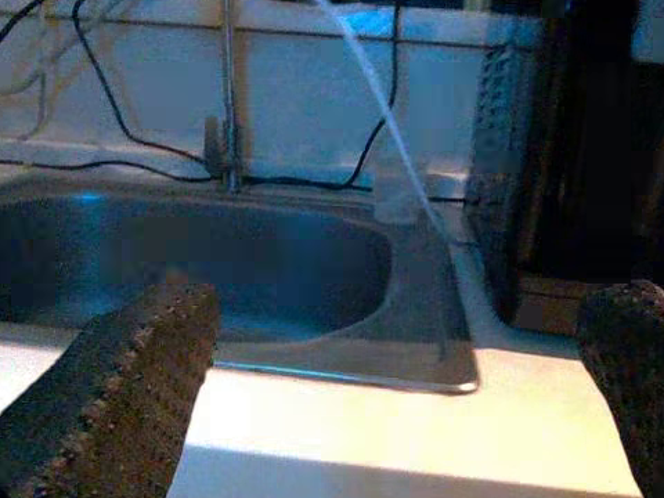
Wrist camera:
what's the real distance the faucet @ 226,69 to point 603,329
The distance is about 63.6 cm.
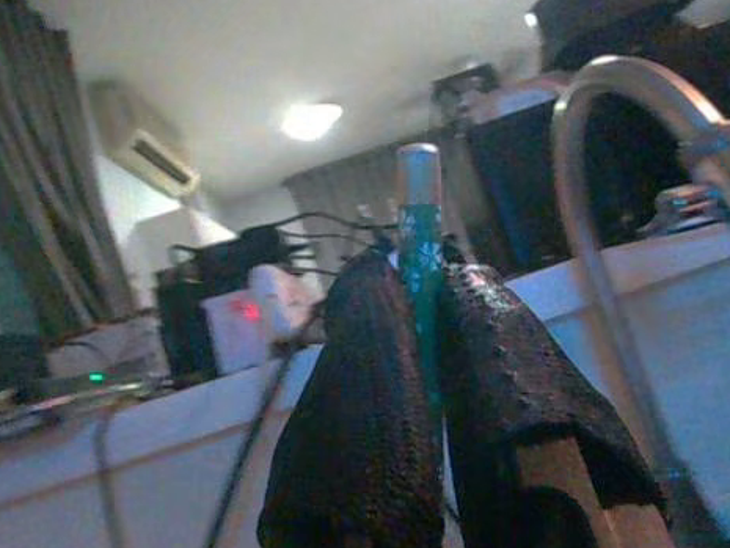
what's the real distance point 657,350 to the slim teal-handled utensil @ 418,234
The distance is about 41.0 cm.
